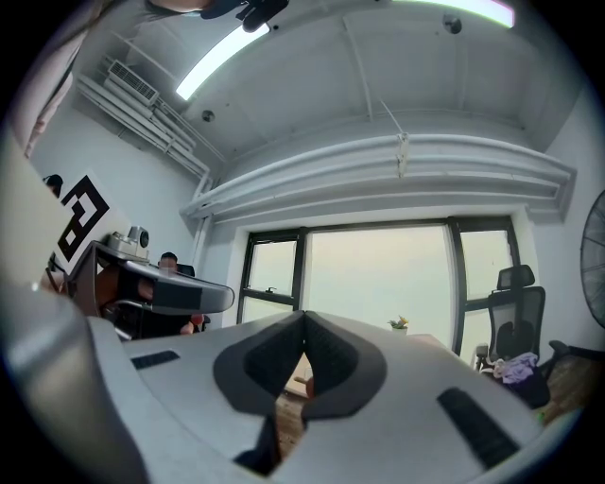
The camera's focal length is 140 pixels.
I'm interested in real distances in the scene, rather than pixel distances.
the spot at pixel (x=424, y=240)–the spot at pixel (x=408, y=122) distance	1.46m
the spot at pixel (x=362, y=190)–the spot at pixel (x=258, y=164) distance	1.70m
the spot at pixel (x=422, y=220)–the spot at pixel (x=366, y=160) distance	0.90m
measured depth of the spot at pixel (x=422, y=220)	1.26m
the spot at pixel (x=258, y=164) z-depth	2.11m
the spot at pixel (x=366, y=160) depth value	1.01m
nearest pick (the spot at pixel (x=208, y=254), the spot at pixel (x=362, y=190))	the spot at pixel (x=362, y=190)
